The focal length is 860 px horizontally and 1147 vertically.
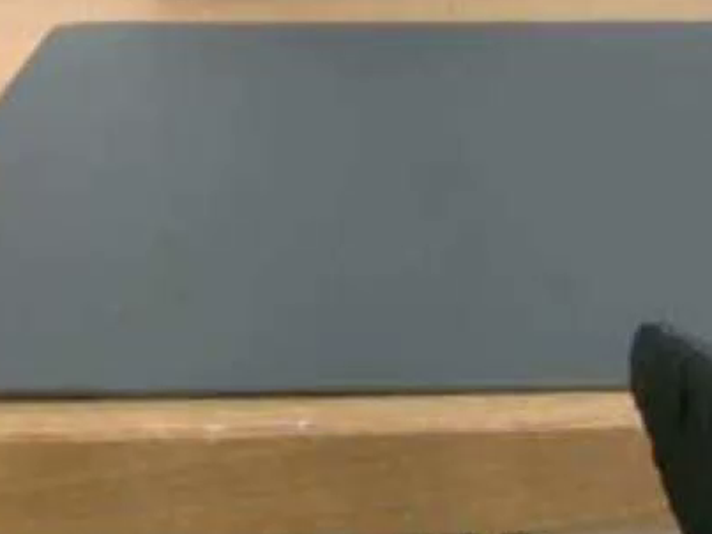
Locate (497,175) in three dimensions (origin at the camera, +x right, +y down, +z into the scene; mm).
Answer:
(52, -25, 340)

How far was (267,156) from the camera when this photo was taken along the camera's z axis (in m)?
0.347

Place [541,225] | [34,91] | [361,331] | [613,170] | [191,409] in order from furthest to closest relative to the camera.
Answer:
[34,91], [613,170], [541,225], [361,331], [191,409]

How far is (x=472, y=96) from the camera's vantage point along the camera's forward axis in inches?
17.25

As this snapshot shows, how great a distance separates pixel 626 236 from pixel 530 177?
0.172 ft

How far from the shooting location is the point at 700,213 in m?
0.320

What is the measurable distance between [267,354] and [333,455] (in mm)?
29

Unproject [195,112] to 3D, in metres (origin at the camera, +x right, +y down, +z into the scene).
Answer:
(-0.075, -0.053, 0.394)

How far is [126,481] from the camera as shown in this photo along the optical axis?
0.200m

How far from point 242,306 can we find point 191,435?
49 millimetres

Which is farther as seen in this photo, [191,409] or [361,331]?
[361,331]

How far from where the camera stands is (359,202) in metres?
0.311

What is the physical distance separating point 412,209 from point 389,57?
200mm

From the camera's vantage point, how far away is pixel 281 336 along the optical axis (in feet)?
0.760

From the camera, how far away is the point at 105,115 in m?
0.382

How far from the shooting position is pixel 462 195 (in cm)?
32.0

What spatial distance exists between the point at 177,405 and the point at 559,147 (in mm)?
218

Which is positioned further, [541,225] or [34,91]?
[34,91]

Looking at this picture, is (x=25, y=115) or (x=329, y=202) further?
(x=25, y=115)

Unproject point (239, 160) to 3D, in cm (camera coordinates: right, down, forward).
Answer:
(-4.7, -3.2, 34.1)

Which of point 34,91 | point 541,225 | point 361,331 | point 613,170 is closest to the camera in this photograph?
point 361,331

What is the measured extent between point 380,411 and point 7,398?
3.60 inches

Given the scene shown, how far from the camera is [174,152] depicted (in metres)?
0.345
